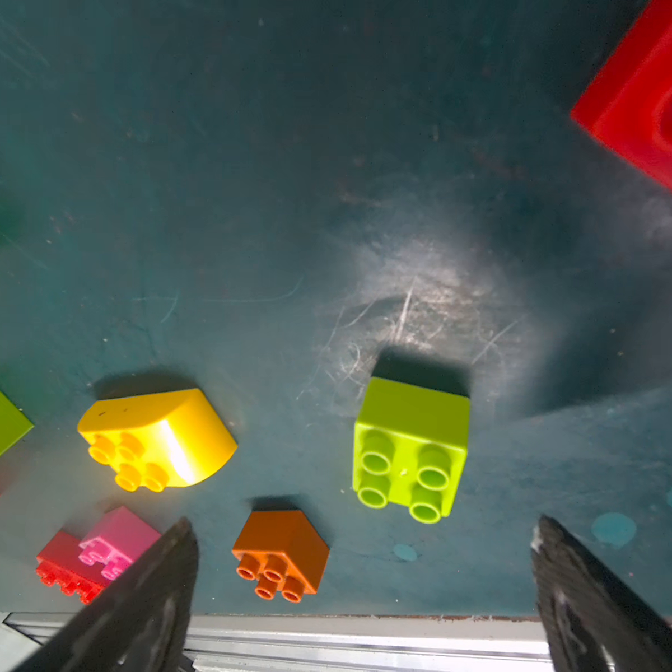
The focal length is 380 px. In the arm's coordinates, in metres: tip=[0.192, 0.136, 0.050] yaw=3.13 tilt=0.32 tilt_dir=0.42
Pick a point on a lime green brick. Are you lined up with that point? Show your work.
Lime green brick: at (412, 425)
Where the gripper would land: (376, 478)
Error right in the image ≈ 0.008 m
Error up in the image ≈ 0.017 m
Image right, in the arm's axes = (cos(yaw), sin(yaw)) = (cos(3.13), sin(3.13)) = (-1.000, 0.012)
Image up, in the arm's axes = (-sin(yaw), cos(yaw)) = (-0.012, -1.000)
Move = error right × image right + error up × image up = 0.008 × (-1.000, 0.012) + 0.017 × (-0.012, -1.000) = (-0.008, -0.017) m
Target = tip + move = (0.192, 0.136) + (-0.008, -0.017) = (0.184, 0.119) m
Length of the move = √((-0.008)² + (-0.017)²) = 0.019 m
Lined up (within 0.02 m)? 0.019 < 0.02, so yes
